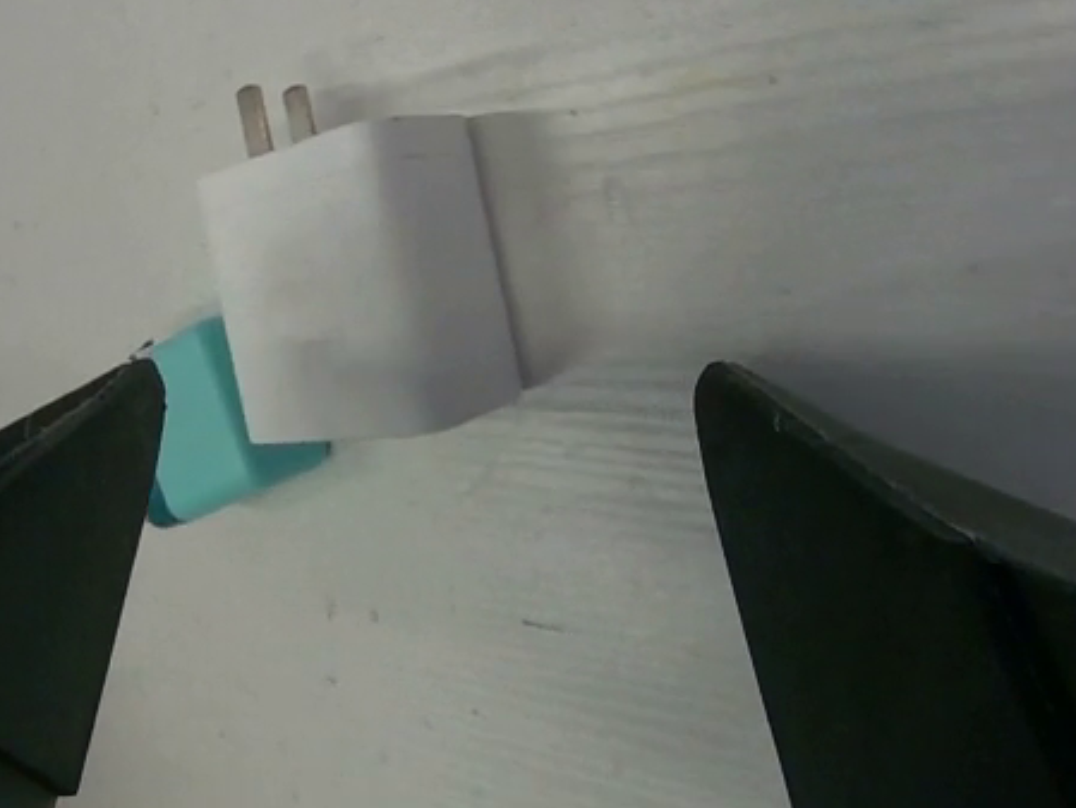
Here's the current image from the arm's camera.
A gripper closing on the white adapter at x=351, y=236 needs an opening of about 5.6 cm.
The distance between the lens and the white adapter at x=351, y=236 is 16.6 cm.
